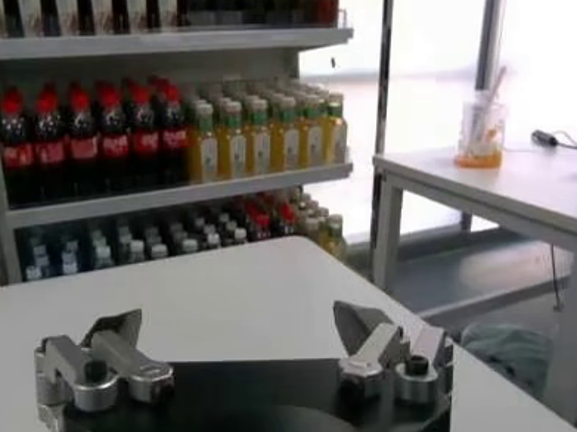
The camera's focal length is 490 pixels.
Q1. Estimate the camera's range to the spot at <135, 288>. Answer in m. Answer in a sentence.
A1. The camera sees the spot at <135, 288> at a depth of 0.567 m.

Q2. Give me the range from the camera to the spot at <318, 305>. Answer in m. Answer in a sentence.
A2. From where the picture was taken, the spot at <318, 305> is about 0.547 m away.

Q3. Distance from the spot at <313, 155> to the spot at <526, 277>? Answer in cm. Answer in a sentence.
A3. The vector from the spot at <526, 277> to the spot at <313, 155> has a length of 148.1 cm.

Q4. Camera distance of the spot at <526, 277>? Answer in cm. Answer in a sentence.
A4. Relative to the camera, the spot at <526, 277> sits at a depth of 234.3 cm.

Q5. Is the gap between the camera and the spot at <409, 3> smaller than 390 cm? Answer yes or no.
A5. Yes

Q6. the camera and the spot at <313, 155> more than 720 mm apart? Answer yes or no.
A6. Yes

